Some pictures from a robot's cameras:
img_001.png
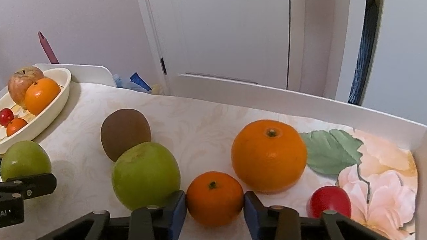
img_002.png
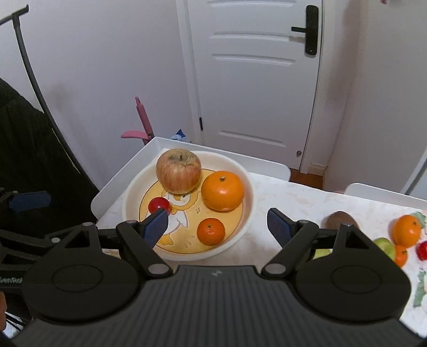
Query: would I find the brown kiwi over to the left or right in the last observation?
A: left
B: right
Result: B: right
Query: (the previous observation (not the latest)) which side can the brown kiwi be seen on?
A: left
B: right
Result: A: left
